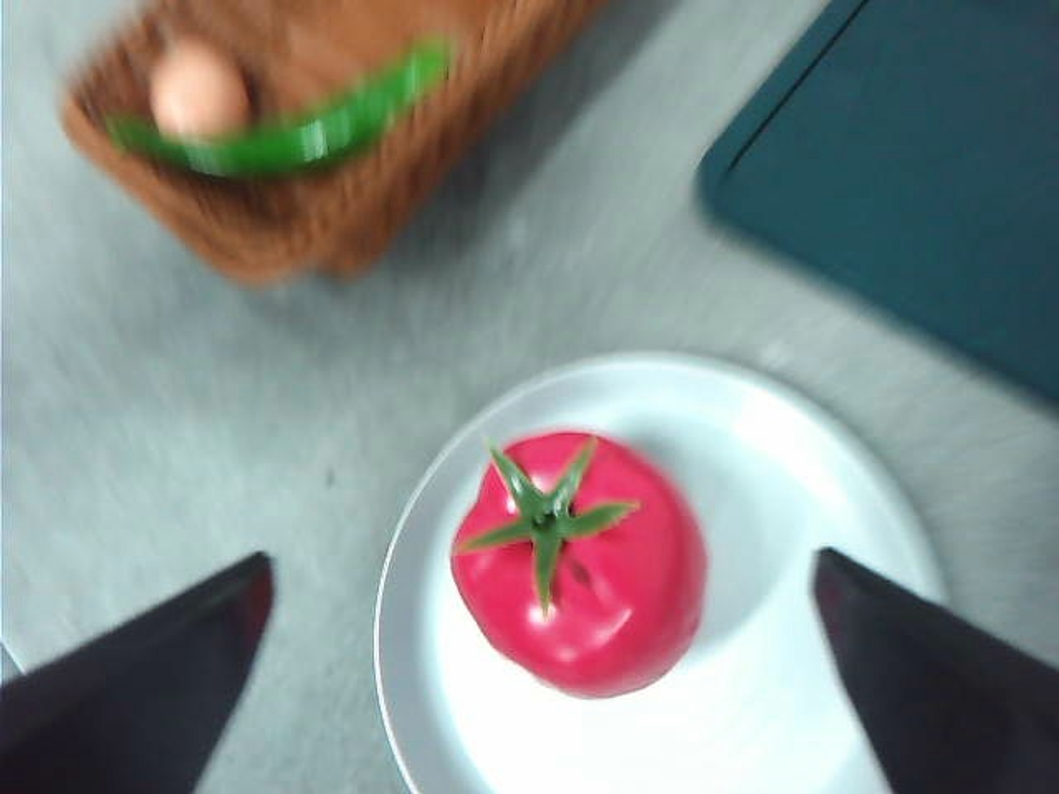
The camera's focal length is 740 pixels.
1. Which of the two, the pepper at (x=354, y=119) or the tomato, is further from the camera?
The pepper is the farther one.
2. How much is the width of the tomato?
The tomato: about 77 mm.
